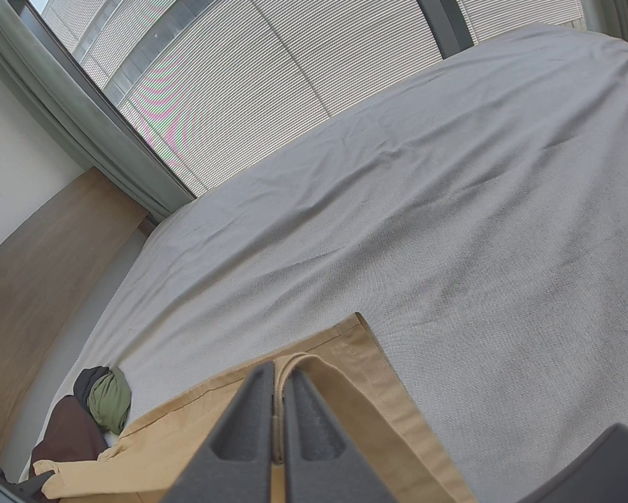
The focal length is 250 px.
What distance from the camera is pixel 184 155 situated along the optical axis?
3.364 ft

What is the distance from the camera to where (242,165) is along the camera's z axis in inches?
42.60

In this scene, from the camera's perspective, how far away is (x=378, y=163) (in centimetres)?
44.2

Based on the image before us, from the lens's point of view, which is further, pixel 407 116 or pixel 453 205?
pixel 407 116

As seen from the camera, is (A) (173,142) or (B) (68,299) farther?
(A) (173,142)

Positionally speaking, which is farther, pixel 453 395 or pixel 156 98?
pixel 156 98

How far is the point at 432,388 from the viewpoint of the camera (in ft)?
0.580

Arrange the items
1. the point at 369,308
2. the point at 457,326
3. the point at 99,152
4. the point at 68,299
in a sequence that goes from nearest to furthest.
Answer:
the point at 457,326 → the point at 369,308 → the point at 68,299 → the point at 99,152

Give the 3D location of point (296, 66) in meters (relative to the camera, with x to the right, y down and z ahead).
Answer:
(-0.046, -0.723, 0.816)

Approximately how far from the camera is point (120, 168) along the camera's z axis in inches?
35.50

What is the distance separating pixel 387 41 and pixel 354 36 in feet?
0.433

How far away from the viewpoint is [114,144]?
82.3cm

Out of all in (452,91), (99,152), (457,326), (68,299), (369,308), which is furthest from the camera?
(99,152)

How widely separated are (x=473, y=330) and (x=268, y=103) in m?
1.039

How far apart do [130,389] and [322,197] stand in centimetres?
52.2

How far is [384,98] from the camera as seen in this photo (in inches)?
26.56

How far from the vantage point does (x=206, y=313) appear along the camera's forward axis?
392mm

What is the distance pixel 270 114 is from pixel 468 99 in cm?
77.3

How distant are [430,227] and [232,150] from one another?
100.1 cm

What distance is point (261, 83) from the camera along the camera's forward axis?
33.48 inches

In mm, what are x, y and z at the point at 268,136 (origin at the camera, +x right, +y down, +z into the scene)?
(-192, -505, 1002)

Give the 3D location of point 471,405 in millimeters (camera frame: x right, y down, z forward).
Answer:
(119, 113, 153)

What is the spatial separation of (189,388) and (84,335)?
82.1 cm
